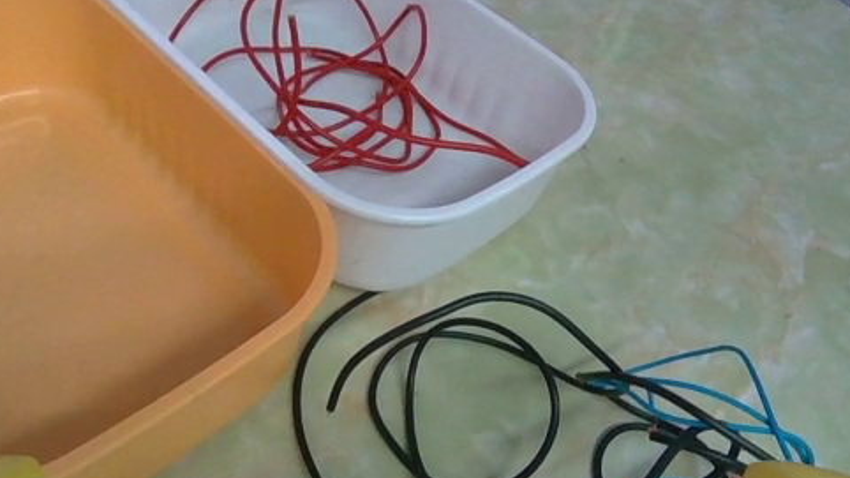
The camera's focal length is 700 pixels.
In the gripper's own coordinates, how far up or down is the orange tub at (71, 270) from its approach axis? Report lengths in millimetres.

Down: 84 mm.

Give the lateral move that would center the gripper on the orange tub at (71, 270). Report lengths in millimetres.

Left: 137 mm.

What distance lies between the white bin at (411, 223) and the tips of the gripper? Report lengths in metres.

0.164 m.

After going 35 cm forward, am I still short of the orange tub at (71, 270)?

No.

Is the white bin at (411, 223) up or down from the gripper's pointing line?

Down.

